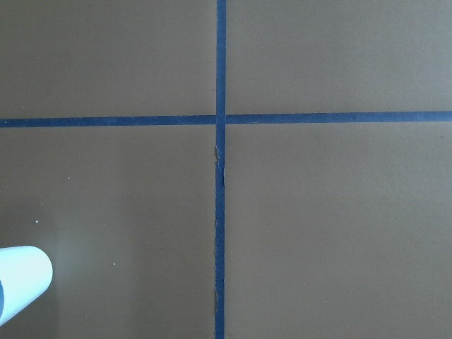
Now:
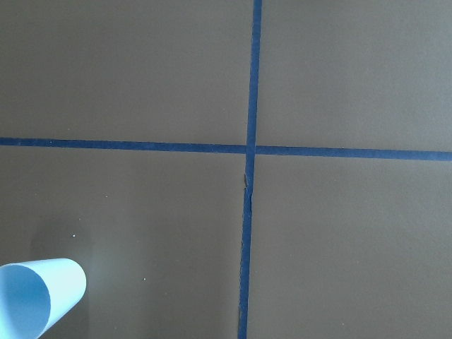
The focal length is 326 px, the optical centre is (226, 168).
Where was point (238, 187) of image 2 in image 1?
[209, 161]
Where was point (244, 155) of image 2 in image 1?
[213, 126]
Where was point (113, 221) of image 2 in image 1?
[77, 204]
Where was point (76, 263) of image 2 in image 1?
[41, 250]
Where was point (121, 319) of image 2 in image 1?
[92, 307]
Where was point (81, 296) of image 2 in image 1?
[48, 286]
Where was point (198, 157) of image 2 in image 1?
[164, 131]
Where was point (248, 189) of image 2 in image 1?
[220, 163]
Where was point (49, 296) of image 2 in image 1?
[1, 286]
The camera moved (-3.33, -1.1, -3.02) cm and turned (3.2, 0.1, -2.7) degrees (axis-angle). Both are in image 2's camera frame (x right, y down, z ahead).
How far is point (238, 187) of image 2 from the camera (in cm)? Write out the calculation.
Match in image 1: (209, 161)
Lens distortion: small
Corrected for the turn = (209, 161) rotated by (-3.2, -0.1, 2.7) degrees = (208, 178)
Disparity in x = 208 - 238 = -30 px
Pixels from centre = 208 - 226 = -18 px
Depth = (focal length · move right - pixels from centre · move ahead) / disparity = (326 · (-3.33) - (-18) · (-3.02)) / (-30) = (-1085.58 - 54.36) / (-30) = -1139.94 / (-30) = 38.0 cm
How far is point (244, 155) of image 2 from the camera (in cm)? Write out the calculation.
Match in image 1: (213, 126)
Lens distortion: small
Corrected for the turn = (213, 126) rotated by (-3.2, -0.1, 2.7) degrees = (214, 144)
Disparity in x = 214 - 244 = -30 px
Pixels from centre = 214 - 226 = -12 px
Depth = (focal length · move right - pixels from centre · move ahead) / disparity = (326 · (-3.33) - (-12) · (-3.02)) / (-30) = (-1085.58 - 36.24) / (-30) = -1121.82 / (-30) = 37.4 cm
